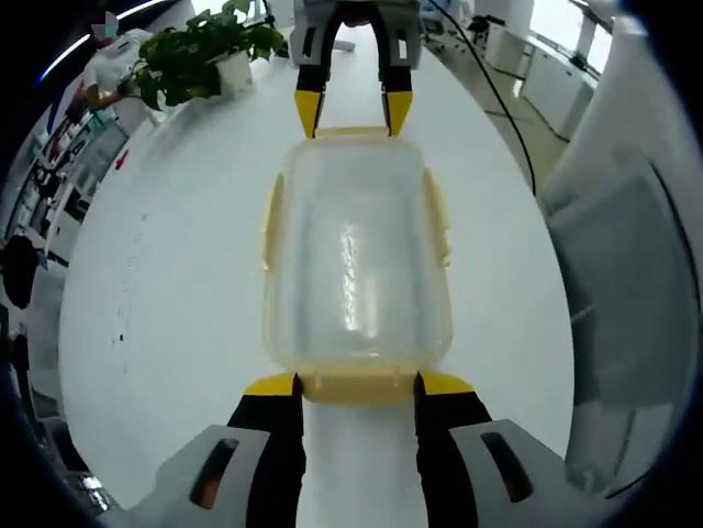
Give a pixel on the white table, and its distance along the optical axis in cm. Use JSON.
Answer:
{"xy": [165, 286], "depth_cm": 21.9}

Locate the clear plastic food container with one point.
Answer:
[357, 264]

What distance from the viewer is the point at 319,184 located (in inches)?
8.49

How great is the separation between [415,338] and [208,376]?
8.00 inches

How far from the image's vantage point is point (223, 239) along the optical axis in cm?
23.6

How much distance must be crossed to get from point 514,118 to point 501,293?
7.806 feet

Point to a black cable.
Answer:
[493, 88]

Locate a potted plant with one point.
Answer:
(203, 55)

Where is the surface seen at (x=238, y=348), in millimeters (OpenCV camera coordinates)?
(-111, 78, 190)

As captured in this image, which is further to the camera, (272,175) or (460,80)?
(460,80)

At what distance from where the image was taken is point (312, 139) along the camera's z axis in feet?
0.597

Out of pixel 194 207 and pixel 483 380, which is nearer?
pixel 483 380

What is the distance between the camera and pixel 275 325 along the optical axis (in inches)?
7.40

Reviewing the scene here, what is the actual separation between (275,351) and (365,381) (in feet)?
0.347

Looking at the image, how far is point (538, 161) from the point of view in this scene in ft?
4.290

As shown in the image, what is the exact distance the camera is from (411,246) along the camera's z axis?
0.202m

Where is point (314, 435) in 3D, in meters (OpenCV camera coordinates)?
(-0.036, 0.144, 0.157)

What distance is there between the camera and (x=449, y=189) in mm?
239

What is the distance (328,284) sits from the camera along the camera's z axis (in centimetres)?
19.4

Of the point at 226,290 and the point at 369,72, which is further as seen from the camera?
the point at 369,72

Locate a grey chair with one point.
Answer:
(626,286)

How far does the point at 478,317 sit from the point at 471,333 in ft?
0.054
